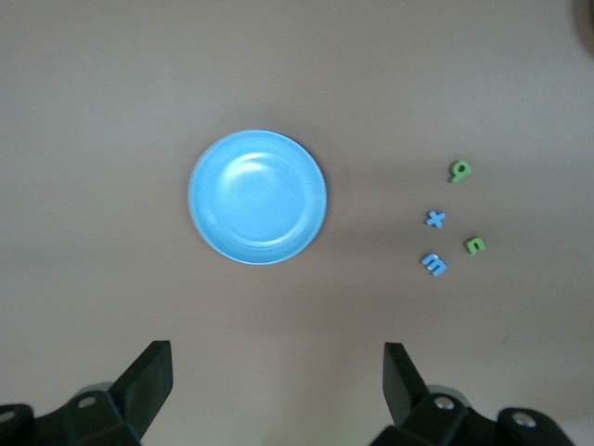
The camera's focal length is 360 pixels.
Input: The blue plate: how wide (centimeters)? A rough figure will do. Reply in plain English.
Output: 20 centimeters, roughly.
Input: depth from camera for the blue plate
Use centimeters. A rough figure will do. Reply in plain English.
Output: The blue plate sits about 55 centimeters away.
